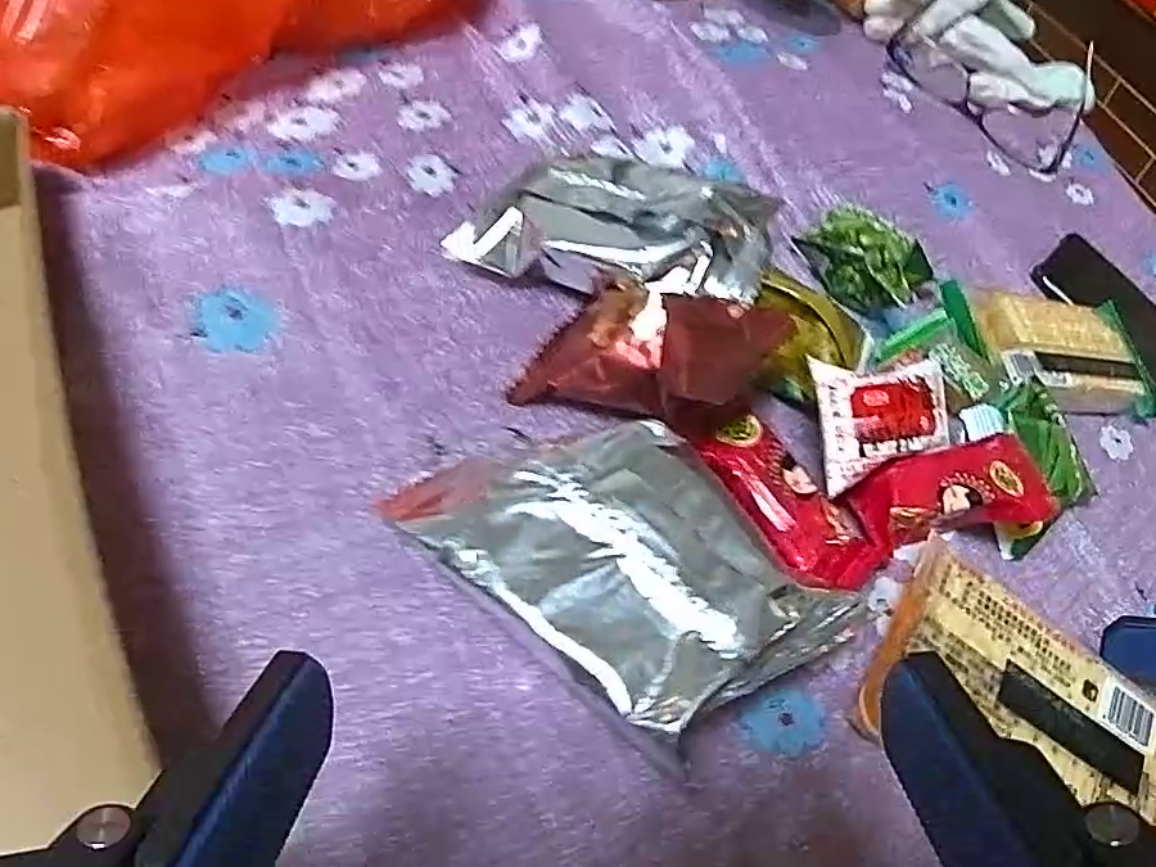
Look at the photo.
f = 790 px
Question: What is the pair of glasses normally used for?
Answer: Helping someone see clearly

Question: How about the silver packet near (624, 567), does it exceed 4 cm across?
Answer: Yes

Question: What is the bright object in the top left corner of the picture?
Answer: A red-orange plastic bag

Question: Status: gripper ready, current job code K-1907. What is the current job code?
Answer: K-1907

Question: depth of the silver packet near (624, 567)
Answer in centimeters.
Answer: 17.5 cm

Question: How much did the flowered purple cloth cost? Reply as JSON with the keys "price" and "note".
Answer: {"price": null, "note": "The photo doesn't show what the cloth cost."}

